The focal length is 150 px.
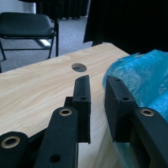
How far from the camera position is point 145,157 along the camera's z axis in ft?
0.20

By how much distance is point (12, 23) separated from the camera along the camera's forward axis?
40.86 inches

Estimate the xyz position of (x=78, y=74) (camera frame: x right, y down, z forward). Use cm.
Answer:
(-1.8, -2.9, 46.9)

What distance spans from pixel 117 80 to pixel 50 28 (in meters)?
1.10

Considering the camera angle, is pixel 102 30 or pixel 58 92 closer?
pixel 58 92

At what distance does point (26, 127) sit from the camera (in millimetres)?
308

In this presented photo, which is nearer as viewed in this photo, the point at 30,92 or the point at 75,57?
the point at 30,92

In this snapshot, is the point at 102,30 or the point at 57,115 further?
the point at 102,30

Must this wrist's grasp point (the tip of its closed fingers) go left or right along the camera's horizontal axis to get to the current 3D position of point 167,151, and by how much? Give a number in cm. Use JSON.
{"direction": "right", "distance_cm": 1.7}

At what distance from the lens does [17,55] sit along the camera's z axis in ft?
4.97

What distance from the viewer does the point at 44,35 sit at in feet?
3.40

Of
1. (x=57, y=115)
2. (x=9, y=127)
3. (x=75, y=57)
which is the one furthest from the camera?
(x=75, y=57)

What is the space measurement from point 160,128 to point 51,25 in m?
1.20

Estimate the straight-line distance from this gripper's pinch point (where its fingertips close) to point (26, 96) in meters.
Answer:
0.29

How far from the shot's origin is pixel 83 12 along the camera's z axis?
2.56 metres

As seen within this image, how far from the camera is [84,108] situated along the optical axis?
78 millimetres

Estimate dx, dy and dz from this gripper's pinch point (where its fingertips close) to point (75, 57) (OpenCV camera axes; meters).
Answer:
(-0.038, -0.103, 0.427)

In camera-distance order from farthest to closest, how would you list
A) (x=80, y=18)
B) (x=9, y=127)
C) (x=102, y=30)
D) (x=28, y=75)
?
(x=80, y=18) → (x=102, y=30) → (x=28, y=75) → (x=9, y=127)

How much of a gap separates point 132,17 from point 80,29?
1.10m

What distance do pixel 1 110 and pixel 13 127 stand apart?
5.2 cm

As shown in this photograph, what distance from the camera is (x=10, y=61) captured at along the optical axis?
143.1 cm

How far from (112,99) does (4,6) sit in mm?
1860

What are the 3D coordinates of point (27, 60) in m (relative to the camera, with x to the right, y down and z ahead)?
(-0.551, -0.230, 1.482)

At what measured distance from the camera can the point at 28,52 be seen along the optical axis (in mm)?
1594

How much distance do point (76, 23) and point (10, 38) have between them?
5.407 feet

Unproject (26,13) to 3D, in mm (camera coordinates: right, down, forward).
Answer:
(-461, -562, 1205)

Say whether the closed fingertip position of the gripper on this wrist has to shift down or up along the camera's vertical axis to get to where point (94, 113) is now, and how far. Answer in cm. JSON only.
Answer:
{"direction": "down", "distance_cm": 6.2}
